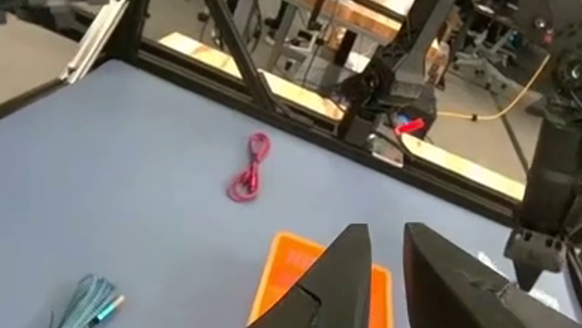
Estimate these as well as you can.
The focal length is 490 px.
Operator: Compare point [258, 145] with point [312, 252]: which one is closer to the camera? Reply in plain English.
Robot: Point [312, 252] is in front.
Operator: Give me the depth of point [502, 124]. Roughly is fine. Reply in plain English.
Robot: 364 cm from the camera.
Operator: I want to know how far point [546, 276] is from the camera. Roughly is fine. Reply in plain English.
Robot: 62 cm or so.
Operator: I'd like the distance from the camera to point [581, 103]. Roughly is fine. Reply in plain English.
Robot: I'd say 44 cm.
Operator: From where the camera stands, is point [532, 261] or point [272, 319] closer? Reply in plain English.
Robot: Pretty sure it's point [272, 319].
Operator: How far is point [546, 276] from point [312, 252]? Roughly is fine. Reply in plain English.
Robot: Estimated: 37 cm.
